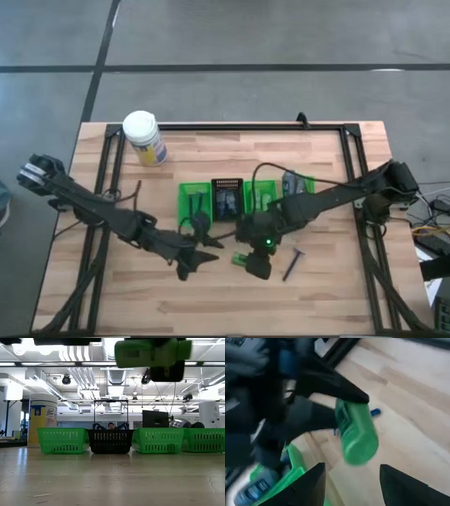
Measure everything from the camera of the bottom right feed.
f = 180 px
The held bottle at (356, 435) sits 43 millimetres from the gripper's fingertips.
